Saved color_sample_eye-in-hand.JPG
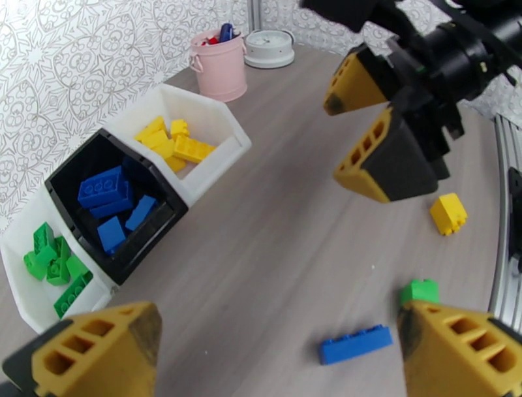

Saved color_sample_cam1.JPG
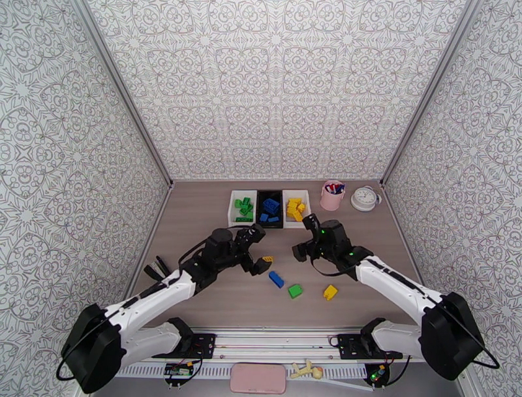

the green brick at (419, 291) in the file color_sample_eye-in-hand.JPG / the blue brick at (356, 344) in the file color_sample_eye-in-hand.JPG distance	8.4 centimetres
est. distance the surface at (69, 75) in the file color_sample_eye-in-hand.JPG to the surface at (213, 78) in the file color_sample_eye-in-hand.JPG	29.0 centimetres
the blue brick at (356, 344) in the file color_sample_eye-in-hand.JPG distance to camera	20.0 centimetres
